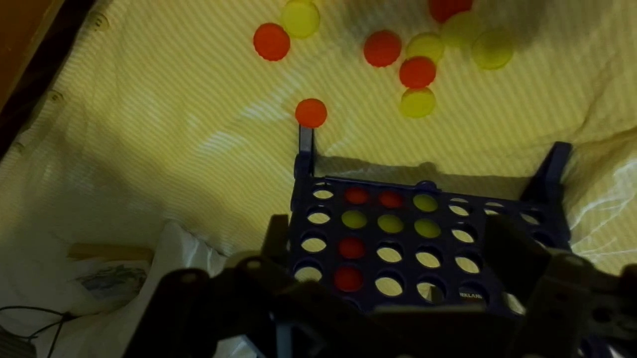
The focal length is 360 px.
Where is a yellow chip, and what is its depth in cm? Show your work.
Location: (299, 16)
Endpoints: (281, 19), (320, 19)
Size in the image = 320 - 281 = 39 px
True size ≈ 3.2 cm
Distance = focal length · true size / size in the image = 360 · 3.2 / 39 = 29.5 cm
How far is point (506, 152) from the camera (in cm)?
37.3
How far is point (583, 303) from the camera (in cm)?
9.0
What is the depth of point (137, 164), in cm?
45.5
